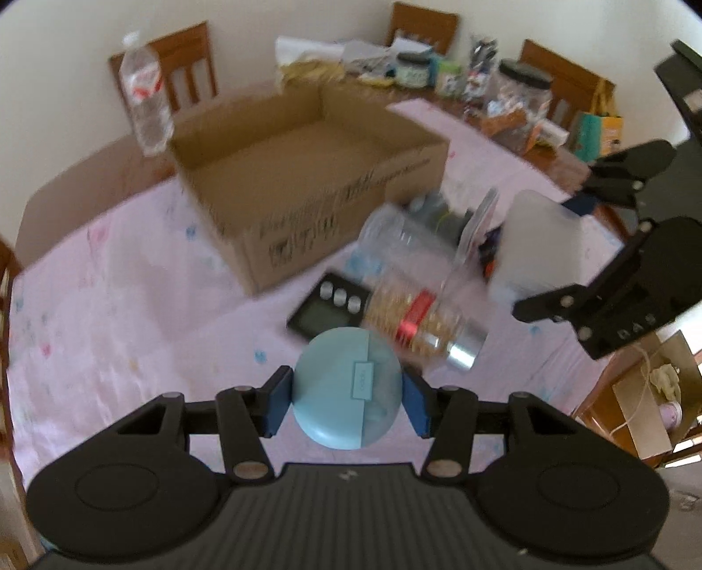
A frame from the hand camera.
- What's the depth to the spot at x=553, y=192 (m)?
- About 0.403 m from the camera.
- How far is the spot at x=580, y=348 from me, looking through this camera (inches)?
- Looks like 10.1 in.
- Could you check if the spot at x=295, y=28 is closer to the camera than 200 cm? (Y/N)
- Y
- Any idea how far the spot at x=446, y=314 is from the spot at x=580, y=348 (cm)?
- Roughly 15.7 cm.
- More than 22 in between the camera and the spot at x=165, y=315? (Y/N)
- N
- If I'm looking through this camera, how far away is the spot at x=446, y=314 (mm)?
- It's roughly 232 mm from the lens.
